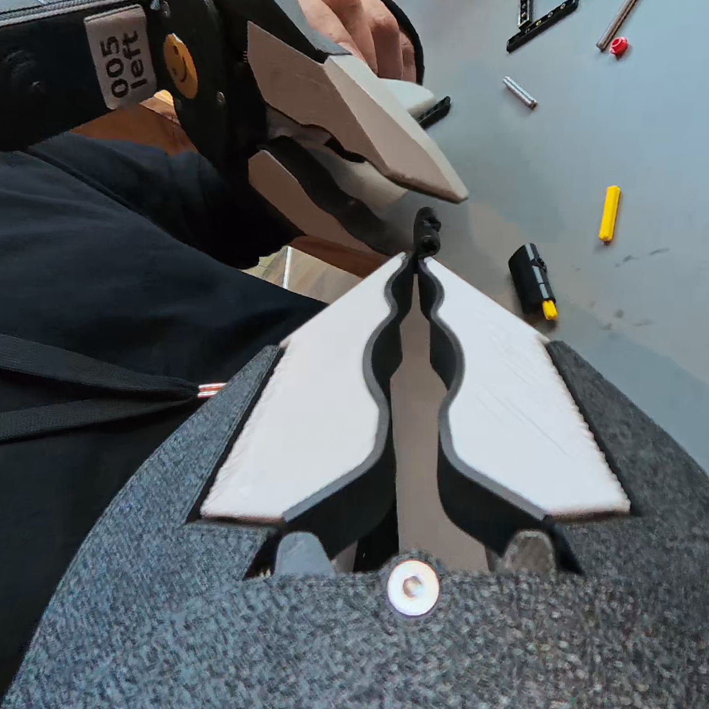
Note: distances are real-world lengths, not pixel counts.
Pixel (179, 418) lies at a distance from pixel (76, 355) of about 5.6 cm.
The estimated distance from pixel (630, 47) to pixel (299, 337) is 20.2 cm.
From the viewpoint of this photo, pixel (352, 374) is 9.0 cm away.
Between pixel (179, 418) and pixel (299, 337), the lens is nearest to pixel (299, 337).
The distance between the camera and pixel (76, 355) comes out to 23.8 cm.
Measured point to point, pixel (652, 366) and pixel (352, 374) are 10.8 cm apart.
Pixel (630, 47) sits 16.9 cm from the camera.
